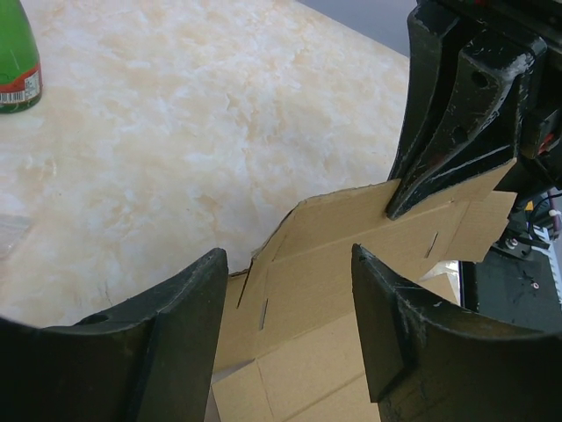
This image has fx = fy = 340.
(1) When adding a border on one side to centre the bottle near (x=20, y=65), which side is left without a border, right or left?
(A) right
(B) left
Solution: (A)
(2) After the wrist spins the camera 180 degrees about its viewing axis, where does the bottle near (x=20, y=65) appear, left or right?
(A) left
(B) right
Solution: (B)
